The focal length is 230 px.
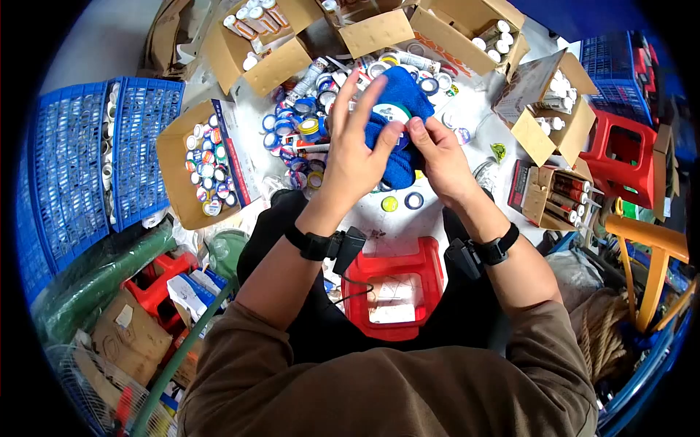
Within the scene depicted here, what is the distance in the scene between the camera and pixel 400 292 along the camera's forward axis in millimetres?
1048

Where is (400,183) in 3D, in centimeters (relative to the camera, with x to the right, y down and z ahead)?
(5.4, -4.5, 31.0)

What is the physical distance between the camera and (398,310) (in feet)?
3.599

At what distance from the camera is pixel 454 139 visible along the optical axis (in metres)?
0.262

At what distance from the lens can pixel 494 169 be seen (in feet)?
2.497

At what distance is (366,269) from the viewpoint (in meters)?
0.803

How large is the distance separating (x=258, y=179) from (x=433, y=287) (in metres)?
0.781

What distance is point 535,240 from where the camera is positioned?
36.38 inches

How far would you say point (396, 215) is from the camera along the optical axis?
88.5 cm

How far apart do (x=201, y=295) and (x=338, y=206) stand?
3.238 ft

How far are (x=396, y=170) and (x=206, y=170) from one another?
0.890 metres

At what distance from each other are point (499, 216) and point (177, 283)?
4.022 ft

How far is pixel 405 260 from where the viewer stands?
0.942 metres

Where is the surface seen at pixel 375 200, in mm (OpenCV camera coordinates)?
(50, -59, 865)

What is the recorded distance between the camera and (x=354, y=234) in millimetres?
311

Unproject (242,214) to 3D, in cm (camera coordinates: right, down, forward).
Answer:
(-56.4, -0.4, 96.0)

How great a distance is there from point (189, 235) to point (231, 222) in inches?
11.14
